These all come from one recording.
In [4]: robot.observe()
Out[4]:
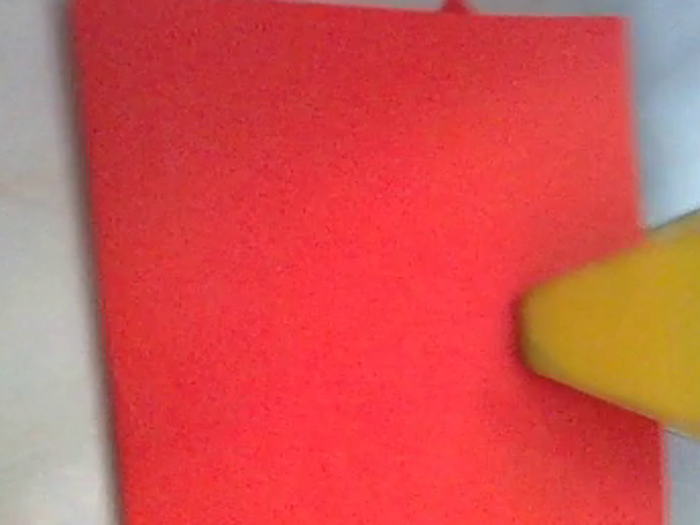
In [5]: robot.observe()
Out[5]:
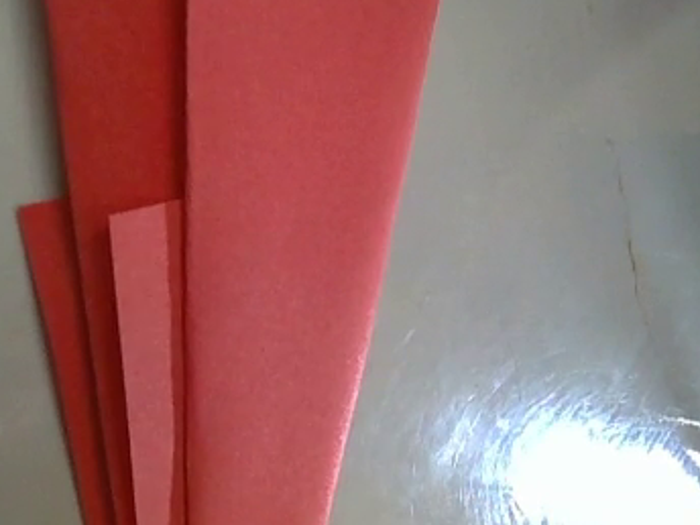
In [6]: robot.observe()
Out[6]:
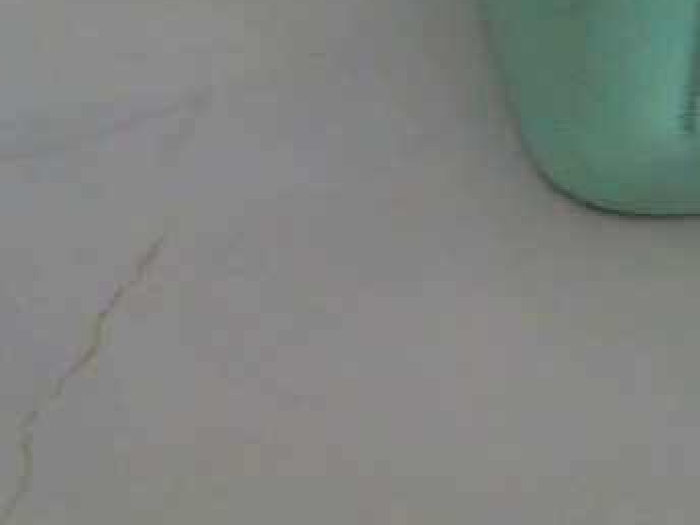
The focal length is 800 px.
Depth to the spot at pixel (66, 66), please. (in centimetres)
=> 31.5
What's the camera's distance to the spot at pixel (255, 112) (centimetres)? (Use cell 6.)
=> 27.1
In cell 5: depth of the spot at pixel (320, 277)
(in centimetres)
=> 8.5
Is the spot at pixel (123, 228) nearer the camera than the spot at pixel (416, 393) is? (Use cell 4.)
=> Yes.
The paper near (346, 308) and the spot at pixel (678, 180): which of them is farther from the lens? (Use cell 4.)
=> spot at pixel (678, 180)
